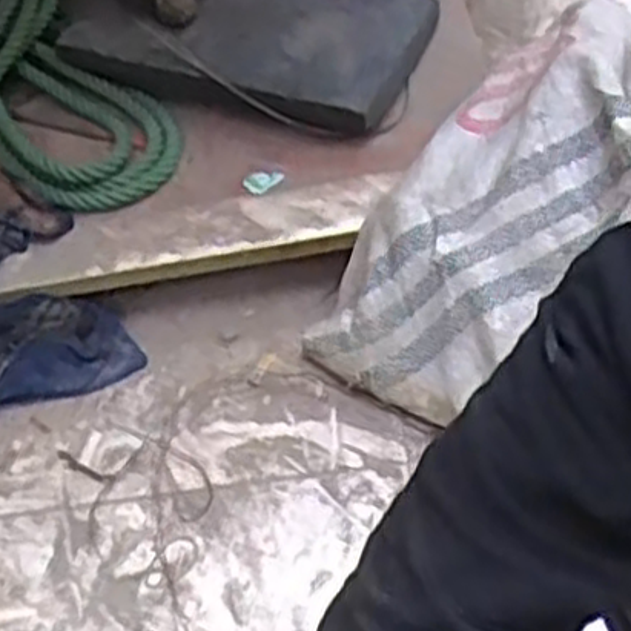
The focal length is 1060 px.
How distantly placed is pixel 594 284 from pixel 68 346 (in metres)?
0.572

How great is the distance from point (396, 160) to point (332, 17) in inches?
5.89

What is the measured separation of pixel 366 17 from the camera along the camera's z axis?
885 mm

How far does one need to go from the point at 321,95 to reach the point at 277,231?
0.114 m

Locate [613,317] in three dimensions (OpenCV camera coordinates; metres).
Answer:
(0.093, 0.001, 0.328)

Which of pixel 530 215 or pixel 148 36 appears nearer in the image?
pixel 530 215

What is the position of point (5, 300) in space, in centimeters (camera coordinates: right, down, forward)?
(-23.2, -1.2, 80.9)

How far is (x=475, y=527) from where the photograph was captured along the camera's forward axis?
343 mm

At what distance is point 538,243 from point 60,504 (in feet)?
1.275

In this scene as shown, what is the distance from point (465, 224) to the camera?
0.746 m

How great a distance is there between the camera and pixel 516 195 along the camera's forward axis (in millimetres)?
738

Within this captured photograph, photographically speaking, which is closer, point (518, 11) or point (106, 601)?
point (106, 601)

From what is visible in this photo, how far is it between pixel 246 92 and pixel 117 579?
0.383 metres

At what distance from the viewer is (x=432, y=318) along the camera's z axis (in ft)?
2.441

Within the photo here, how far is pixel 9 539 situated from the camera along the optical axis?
2.541 ft

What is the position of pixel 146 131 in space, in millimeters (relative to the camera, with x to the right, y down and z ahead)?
(-141, -154, 885)

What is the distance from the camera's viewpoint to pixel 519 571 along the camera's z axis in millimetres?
342

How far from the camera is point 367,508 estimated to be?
2.471 ft

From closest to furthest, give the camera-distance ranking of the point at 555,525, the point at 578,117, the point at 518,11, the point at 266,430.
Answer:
1. the point at 555,525
2. the point at 578,117
3. the point at 266,430
4. the point at 518,11

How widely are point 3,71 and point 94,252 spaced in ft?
0.661

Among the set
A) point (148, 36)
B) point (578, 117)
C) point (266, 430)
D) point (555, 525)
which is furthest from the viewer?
point (148, 36)

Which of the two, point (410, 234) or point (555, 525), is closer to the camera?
point (555, 525)

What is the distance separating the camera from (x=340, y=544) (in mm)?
738
